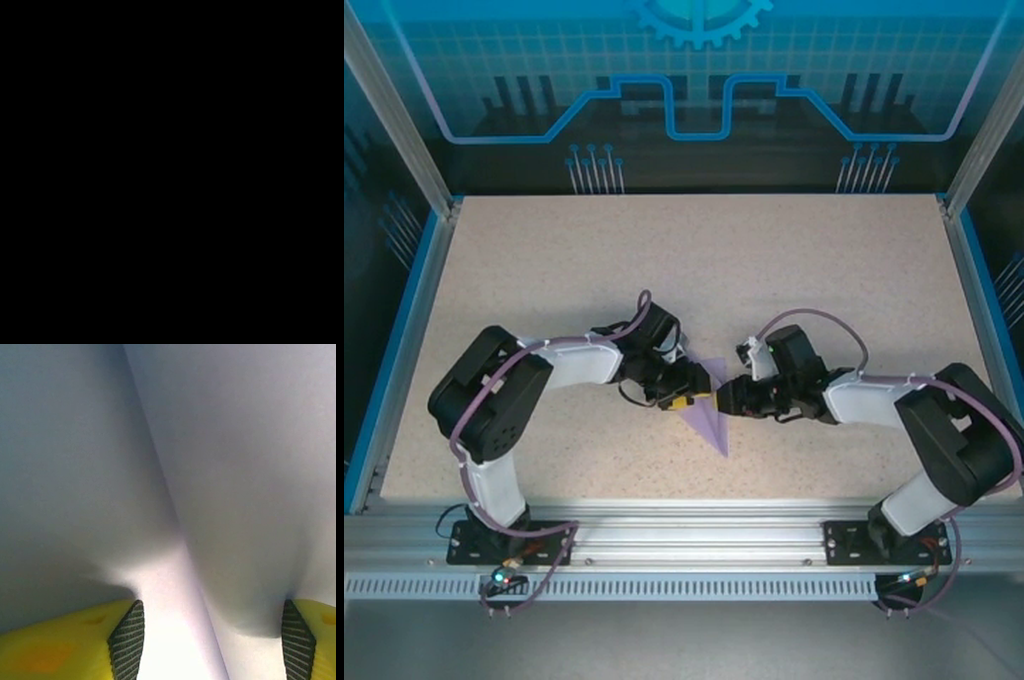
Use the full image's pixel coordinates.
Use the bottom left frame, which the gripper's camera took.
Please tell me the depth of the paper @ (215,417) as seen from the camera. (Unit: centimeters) 6.7 cm
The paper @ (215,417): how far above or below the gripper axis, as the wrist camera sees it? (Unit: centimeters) Up 5.1 cm
